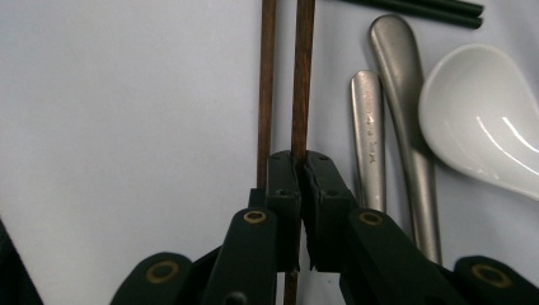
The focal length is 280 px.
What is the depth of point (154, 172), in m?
0.118
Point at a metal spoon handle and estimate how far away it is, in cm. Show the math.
Location: (368, 106)
Endpoints: (357, 142), (383, 140)
Size in pixels = √((383 − 357)² + (142 − 140)²) = 26 px
Physical size ≈ 1.1 cm
Distance = focal length × physical size ÷ size in pixels = 280 × 1.1 ÷ 26 = 11.8 cm
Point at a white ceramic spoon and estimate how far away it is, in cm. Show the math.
Location: (478, 104)
Endpoints: (479, 45), (479, 178)
Size in pixels = 178 − 45 = 133 px
Physical size ≈ 4.7 cm
Distance = focal length × physical size ÷ size in pixels = 280 × 4.7 ÷ 133 = 9.9 cm
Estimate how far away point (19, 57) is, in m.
0.120
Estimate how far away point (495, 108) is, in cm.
10.0
